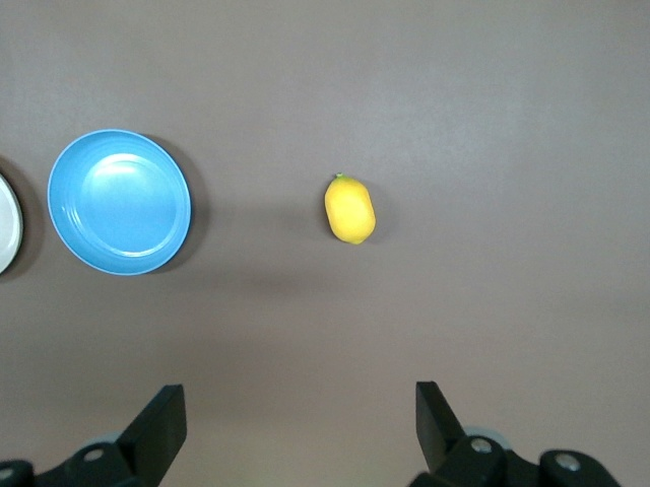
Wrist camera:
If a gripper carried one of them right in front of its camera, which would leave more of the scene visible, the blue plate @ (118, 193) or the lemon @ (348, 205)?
The lemon.

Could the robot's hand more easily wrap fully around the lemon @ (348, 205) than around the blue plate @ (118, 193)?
Yes.

